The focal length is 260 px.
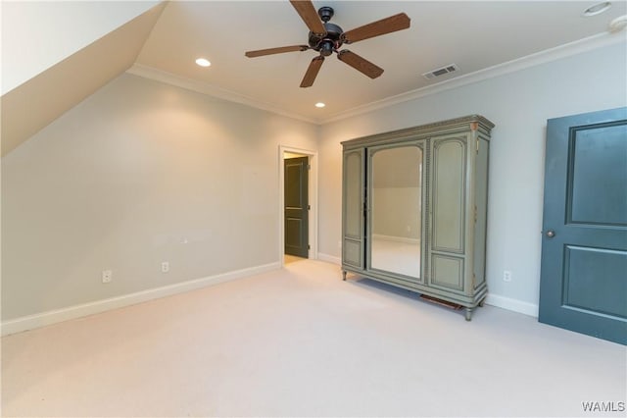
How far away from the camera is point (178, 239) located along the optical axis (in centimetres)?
337

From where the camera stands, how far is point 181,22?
217 cm

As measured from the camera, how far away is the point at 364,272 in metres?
3.60

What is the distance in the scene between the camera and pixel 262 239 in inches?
165

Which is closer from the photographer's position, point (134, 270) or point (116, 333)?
point (116, 333)

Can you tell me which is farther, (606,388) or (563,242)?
(563,242)

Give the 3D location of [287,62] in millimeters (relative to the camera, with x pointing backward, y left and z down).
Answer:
(-2781, 273, -1539)

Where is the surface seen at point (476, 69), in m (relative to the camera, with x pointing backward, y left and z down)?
(-2.97, -1.83, -1.56)

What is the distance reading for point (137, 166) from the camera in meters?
3.02

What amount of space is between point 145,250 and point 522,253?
4.24 meters

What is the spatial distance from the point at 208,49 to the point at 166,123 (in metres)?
1.11

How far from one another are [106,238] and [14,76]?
1.78 meters

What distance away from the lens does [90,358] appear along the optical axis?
2.02 m

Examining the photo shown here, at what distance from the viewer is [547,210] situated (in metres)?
2.57

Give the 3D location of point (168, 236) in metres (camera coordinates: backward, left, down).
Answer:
(-3.29, 1.79, 0.35)

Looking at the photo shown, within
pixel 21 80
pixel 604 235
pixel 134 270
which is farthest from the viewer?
pixel 134 270

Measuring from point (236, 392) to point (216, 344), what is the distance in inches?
24.4

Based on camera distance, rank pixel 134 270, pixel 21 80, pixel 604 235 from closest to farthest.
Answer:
pixel 21 80
pixel 604 235
pixel 134 270

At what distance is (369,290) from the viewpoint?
3.49 meters

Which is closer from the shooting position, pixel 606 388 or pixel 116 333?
pixel 606 388

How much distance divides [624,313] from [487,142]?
189cm

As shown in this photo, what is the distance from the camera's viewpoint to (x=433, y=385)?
1768mm

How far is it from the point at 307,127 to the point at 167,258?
10.2 ft
